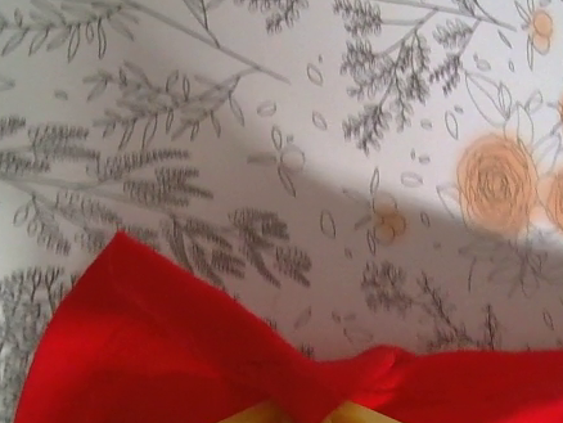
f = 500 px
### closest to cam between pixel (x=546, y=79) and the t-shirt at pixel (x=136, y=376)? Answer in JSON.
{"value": "t-shirt at pixel (x=136, y=376)"}

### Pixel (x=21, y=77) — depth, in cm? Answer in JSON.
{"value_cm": 13.7}

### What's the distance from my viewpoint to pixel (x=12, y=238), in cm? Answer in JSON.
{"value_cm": 13.4}

